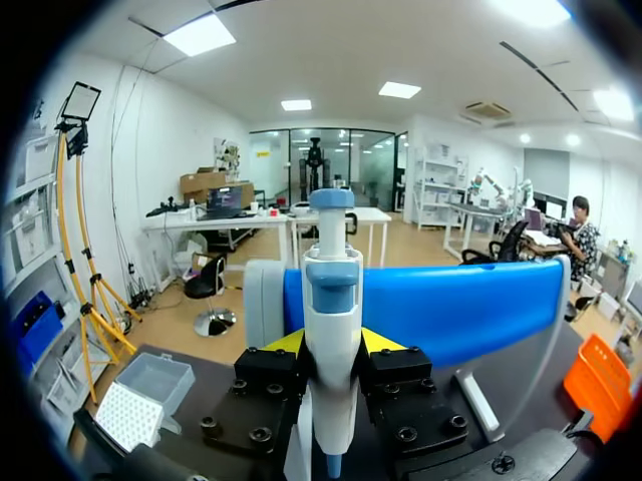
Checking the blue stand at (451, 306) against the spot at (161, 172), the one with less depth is the blue stand at (451, 306).
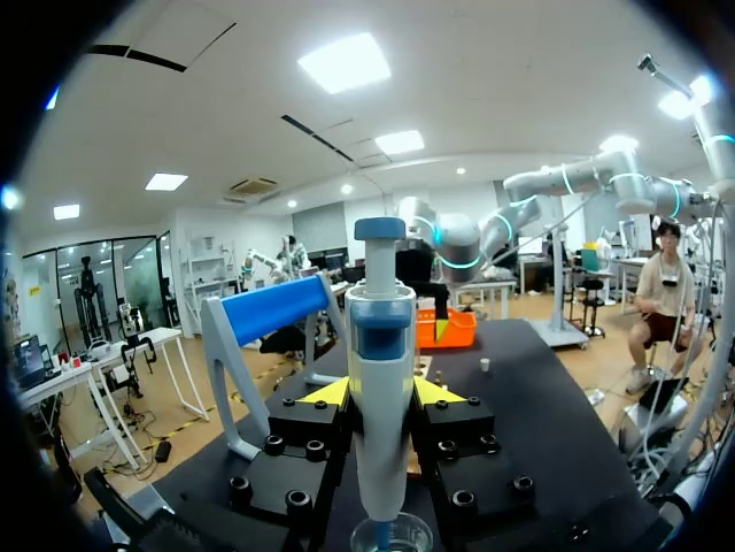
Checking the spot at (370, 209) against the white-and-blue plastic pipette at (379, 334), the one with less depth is the white-and-blue plastic pipette at (379, 334).
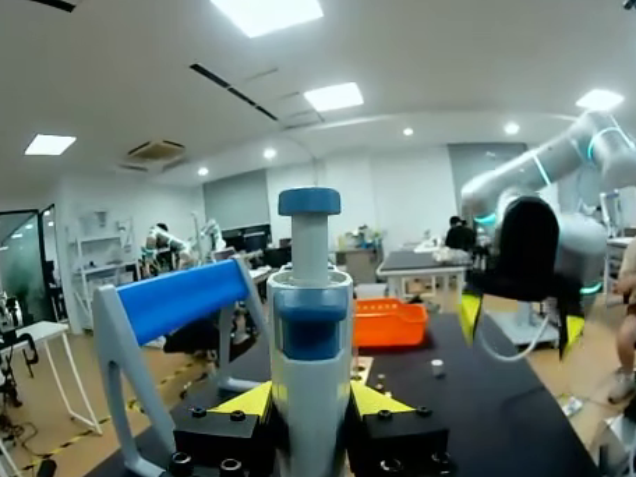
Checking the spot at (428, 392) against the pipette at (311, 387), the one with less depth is the pipette at (311, 387).
